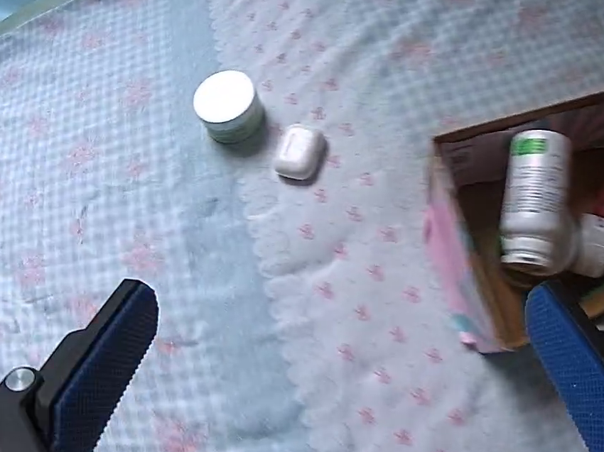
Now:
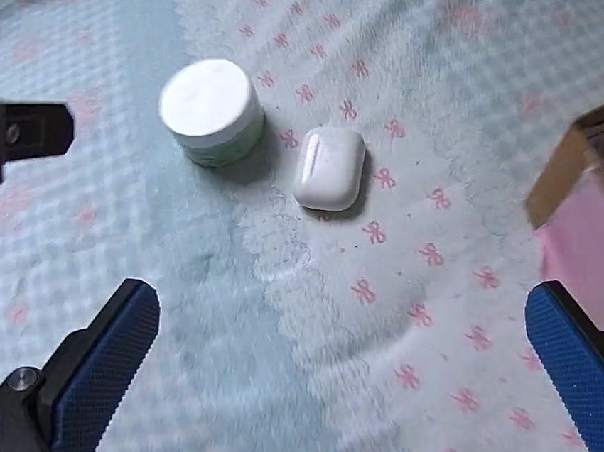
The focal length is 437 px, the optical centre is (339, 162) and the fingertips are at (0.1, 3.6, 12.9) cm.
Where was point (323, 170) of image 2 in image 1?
[293, 153]
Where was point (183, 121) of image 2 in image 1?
[207, 112]
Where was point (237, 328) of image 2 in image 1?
[226, 247]
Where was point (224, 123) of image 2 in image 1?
[234, 116]
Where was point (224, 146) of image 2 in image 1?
[233, 131]
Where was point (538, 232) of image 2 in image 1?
[427, 209]
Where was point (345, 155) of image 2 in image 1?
[308, 144]
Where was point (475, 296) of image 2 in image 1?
[378, 246]
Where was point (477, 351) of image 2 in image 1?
[374, 282]
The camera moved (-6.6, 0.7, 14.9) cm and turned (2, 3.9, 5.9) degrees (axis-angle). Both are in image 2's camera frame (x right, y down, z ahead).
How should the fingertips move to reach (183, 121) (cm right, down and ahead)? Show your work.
Match in image 1: (207, 112)
Lens distortion: small
With the camera's turn undone = (207, 112) rotated by (-2, -3.9, -5.9) degrees = (170, 142)
Parallax in y = 142 - 121 = 21 px
Pixels from centre = 142 - 162 = -20 px
Depth = (focal length * move down - pixels from centre * move ahead) / parallax = (437 * 0.7 - (-20) * 14.9) / 21 = (305.9 - (-298)) / 21 = 603.9 / 21 = 28.8 cm
Right of the camera: about -10.8 cm
Down from the camera: about -2.8 cm
From the fingertips = (right, down, depth) - fingertips = (-10.8, -2.8, 28.8) - (0.1, 3.6, 12.9) = (-10.9, -6.4, 15.9) cm
If I closed now, would that point be between the fingertips? no
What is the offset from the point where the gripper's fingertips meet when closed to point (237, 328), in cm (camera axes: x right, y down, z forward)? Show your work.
Match in image 1: (226, 247)
Lens distortion: too large to triangulate
Depth: about 25.2 cm
Right of the camera: about -6.3 cm
Down from the camera: about 10.3 cm
From the fingertips = (right, down, depth) - fingertips = (-6.3, 10.3, 25.2) - (0.1, 3.6, 12.9) = (-6.4, 6.7, 12.3) cm
If I closed now, would that point be between the fingertips? no
